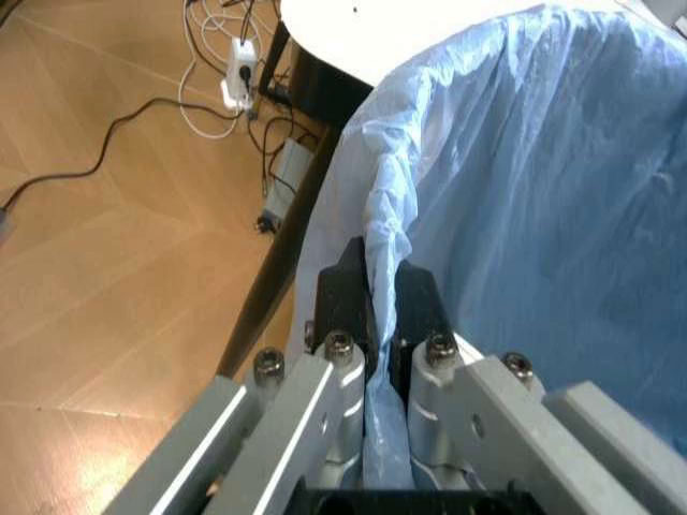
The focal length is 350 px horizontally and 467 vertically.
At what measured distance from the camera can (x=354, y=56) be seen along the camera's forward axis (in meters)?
0.209

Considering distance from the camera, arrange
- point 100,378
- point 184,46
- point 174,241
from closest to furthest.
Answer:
point 100,378 → point 174,241 → point 184,46

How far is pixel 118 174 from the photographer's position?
90.9 cm

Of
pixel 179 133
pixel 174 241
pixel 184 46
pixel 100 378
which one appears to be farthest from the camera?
pixel 184 46

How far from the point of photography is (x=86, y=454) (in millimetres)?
672

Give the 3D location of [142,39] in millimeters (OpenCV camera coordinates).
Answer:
(-644, -534, 1110)

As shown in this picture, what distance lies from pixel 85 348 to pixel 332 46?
79.5cm

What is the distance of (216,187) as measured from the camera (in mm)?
1019

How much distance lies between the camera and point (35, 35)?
96.1 centimetres

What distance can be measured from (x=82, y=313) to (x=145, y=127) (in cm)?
44.6

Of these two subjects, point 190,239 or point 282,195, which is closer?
point 190,239

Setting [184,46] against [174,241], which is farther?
[184,46]

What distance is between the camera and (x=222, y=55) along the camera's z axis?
1233 millimetres

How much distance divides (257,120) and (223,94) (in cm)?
12.4

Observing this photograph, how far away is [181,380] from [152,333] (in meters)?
0.109

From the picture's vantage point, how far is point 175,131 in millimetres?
1032

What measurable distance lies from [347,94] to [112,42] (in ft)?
3.840

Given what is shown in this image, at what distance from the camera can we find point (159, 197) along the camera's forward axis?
0.934 m

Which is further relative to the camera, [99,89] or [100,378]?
[99,89]

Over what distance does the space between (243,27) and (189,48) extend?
0.241m

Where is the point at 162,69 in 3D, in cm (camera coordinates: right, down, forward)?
(-57.1, -45.5, 109.8)

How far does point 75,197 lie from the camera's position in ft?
2.764

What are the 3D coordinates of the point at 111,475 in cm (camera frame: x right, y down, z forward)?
(-45.4, 31.9, 67.7)
